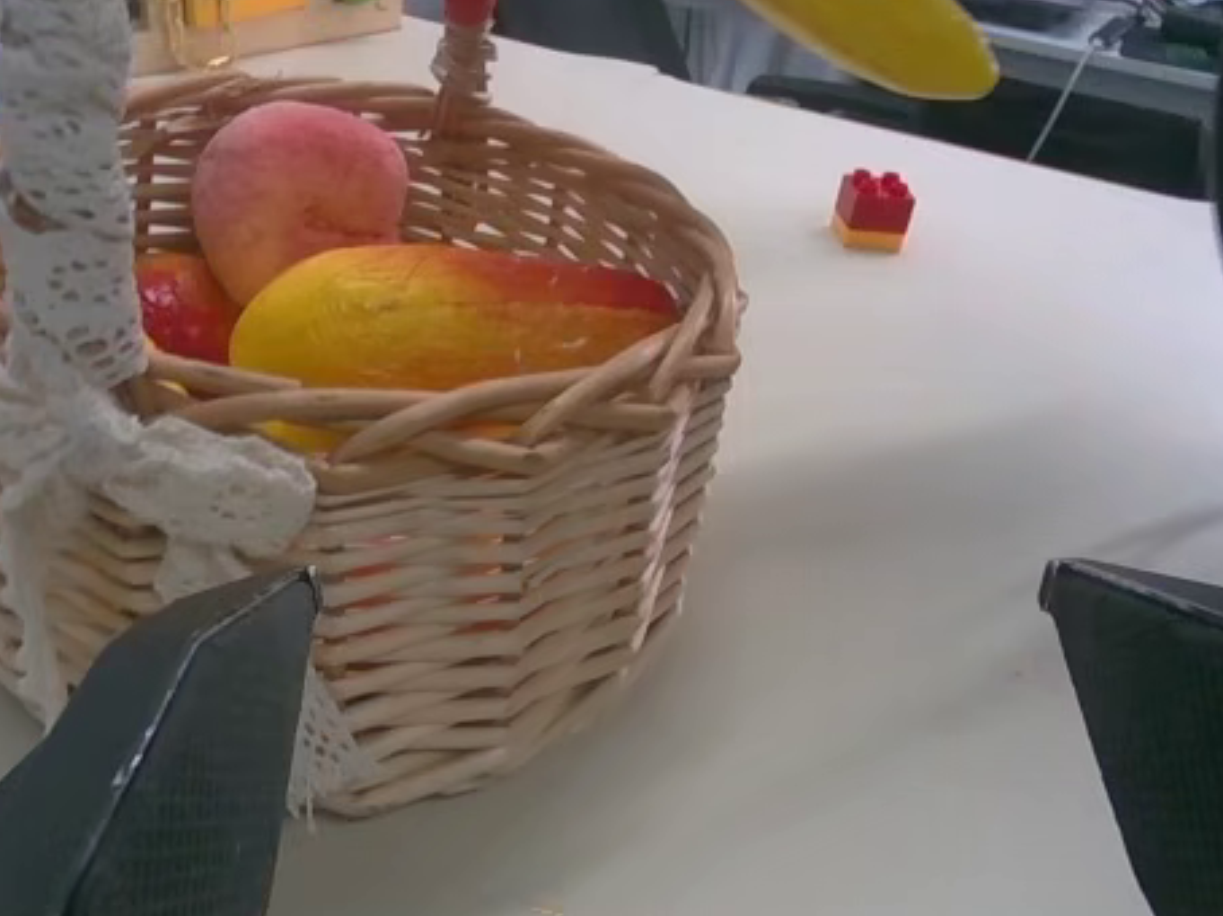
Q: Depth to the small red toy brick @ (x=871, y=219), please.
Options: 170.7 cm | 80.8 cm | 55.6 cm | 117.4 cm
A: 55.6 cm
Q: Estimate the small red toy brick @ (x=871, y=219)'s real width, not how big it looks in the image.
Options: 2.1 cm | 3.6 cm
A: 3.6 cm
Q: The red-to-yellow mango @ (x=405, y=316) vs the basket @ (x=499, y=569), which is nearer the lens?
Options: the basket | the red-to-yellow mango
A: the basket
